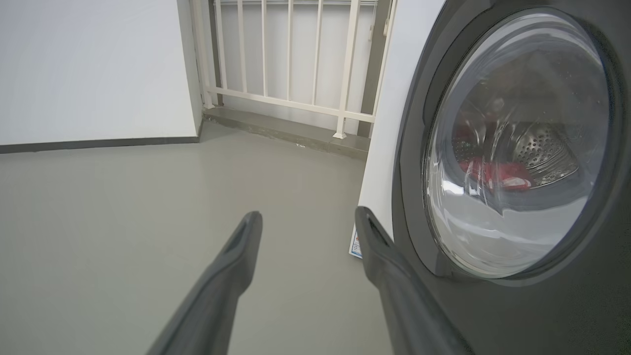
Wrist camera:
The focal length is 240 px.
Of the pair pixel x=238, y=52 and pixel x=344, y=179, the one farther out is pixel x=238, y=52.
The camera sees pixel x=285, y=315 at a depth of 543 millimeters.
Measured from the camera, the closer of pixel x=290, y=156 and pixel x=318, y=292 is pixel x=318, y=292.
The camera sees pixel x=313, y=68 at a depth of 1302 millimeters.
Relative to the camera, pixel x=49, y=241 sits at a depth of 669 millimeters.
